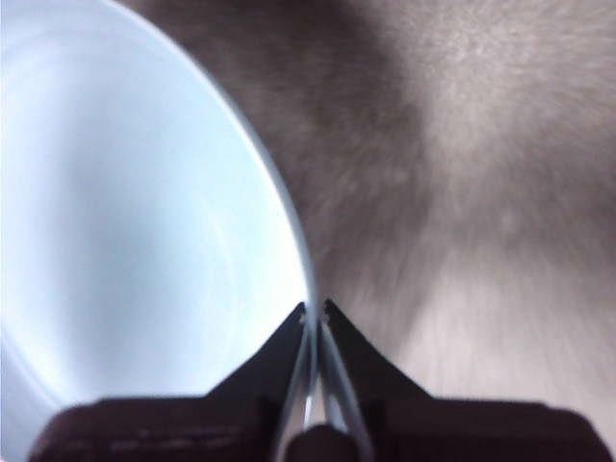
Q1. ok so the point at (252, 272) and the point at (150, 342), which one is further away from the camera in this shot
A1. point at (150, 342)

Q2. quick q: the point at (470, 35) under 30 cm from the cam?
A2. Yes

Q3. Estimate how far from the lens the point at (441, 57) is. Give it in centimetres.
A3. 14.7

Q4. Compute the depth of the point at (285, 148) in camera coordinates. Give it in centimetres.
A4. 18.6

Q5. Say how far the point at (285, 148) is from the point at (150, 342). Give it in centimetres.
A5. 10.1

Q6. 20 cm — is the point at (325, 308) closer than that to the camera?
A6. Yes

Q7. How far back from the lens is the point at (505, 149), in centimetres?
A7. 14.1

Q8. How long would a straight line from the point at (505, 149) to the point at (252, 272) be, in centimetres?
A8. 9.6

